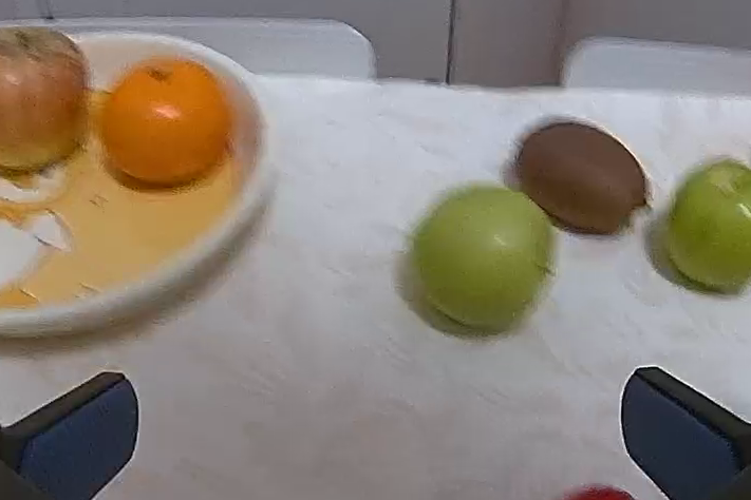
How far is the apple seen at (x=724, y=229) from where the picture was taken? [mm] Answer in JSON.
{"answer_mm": 298}
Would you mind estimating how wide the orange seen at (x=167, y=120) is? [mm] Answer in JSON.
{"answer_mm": 61}
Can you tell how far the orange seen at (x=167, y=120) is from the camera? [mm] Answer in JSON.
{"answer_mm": 331}
